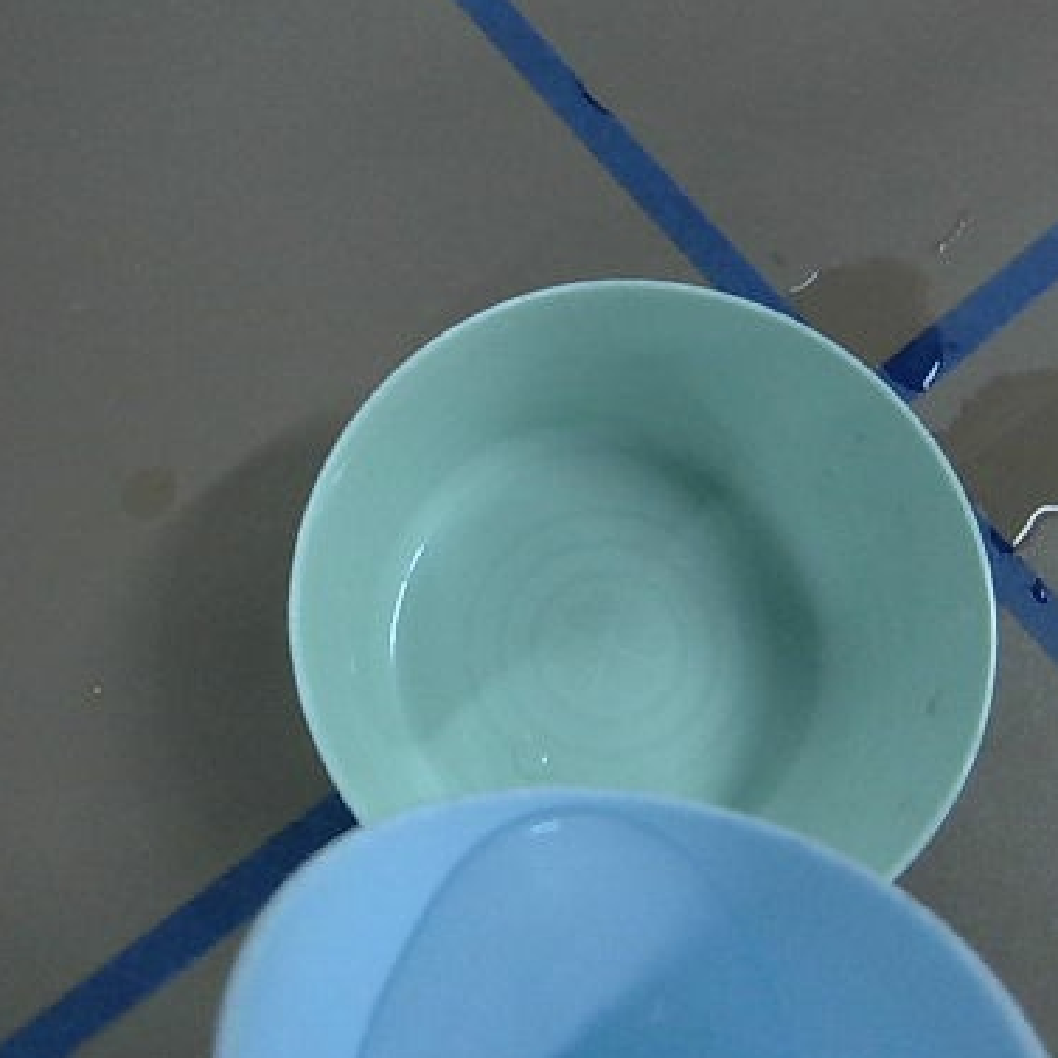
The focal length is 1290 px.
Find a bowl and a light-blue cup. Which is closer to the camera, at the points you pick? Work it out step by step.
Bowl: pixel (635, 540), depth ≈ 26.2 cm
Light-blue cup: pixel (529, 1006), depth ≈ 15.3 cm
Comparison: 15.3 < 26.2
Closer: light-blue cup
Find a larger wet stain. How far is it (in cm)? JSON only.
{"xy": [1020, 436], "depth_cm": 27.6}
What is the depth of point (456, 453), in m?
0.252
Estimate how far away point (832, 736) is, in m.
0.241
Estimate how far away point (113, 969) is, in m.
0.243
